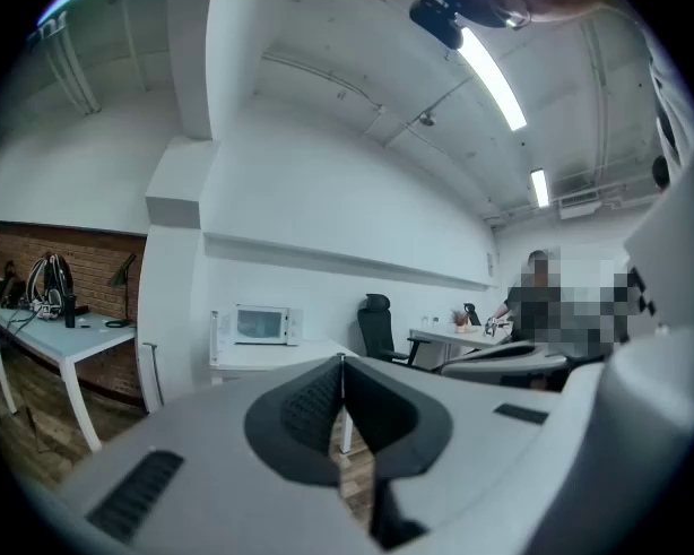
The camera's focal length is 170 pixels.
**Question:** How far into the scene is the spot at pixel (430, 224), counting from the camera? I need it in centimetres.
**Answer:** 213 centimeters.

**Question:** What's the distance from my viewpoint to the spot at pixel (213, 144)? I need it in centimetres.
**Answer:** 80 centimeters.

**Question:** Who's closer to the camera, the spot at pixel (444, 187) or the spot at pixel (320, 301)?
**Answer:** The spot at pixel (320, 301).

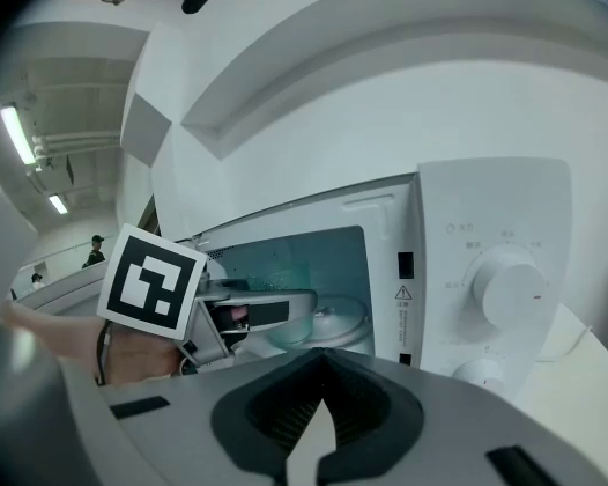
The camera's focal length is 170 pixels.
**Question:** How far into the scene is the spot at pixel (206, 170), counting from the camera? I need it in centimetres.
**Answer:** 62 centimeters.

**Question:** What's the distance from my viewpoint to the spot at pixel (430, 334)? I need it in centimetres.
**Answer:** 9 centimeters.

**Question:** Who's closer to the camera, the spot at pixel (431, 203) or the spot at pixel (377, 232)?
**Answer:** The spot at pixel (431, 203).

